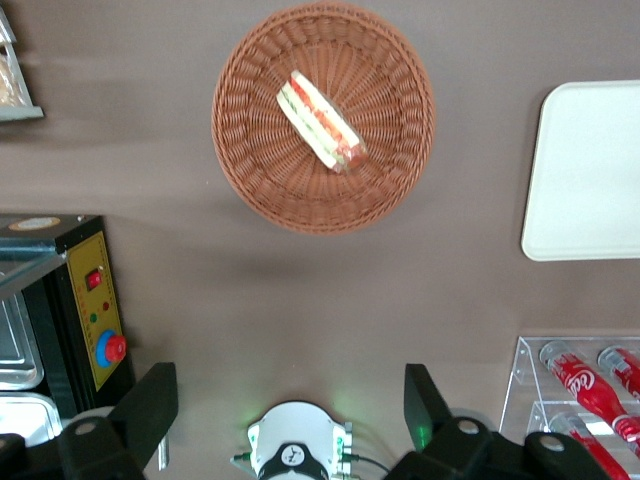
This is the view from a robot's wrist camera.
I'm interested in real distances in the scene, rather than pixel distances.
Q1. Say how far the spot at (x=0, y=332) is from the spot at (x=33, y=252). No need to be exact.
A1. 138 mm

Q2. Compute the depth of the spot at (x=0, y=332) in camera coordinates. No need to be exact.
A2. 533 mm

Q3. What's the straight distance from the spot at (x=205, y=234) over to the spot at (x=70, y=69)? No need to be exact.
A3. 293 mm

